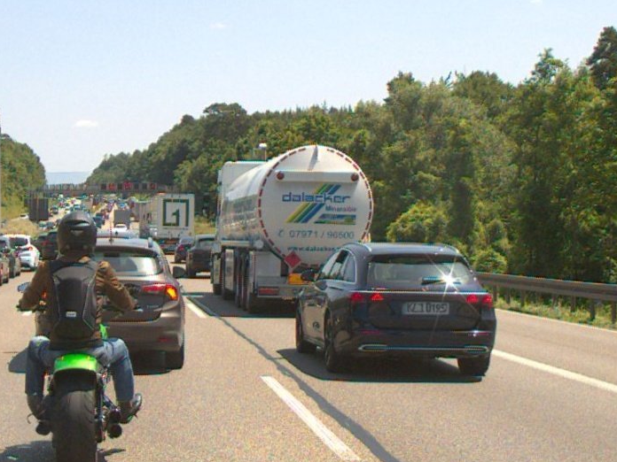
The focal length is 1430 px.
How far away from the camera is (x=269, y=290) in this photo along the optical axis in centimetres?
2840

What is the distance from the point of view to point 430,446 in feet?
35.7

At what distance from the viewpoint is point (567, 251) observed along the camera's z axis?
69.6 m

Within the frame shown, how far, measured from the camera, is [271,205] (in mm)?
29048

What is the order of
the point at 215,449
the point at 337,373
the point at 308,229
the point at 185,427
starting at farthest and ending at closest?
the point at 308,229 → the point at 337,373 → the point at 185,427 → the point at 215,449

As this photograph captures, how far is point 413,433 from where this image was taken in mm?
11546

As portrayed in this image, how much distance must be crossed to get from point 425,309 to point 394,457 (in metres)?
5.87

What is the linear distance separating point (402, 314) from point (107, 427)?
7181mm

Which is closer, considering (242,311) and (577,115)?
(242,311)

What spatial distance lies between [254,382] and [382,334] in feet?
4.94

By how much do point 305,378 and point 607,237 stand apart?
195 ft

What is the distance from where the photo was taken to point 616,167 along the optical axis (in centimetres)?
6056

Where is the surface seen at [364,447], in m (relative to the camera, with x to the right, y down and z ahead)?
(0.42, 1.55, 10.83)

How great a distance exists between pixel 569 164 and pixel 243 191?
33936 mm

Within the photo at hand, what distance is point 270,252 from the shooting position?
2895 cm

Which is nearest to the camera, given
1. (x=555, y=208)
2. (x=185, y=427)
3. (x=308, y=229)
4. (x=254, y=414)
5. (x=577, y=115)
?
(x=185, y=427)

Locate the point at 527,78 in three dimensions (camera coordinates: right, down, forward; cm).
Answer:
(1037, -697, 7010)

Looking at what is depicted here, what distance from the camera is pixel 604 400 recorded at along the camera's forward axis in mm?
14375

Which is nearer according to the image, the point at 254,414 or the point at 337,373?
the point at 254,414

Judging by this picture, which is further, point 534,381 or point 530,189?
point 530,189

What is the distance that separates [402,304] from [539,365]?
3.29m

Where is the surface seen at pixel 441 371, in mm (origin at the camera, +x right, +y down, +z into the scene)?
(1539, 1565, 16942)

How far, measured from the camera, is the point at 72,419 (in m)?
8.75
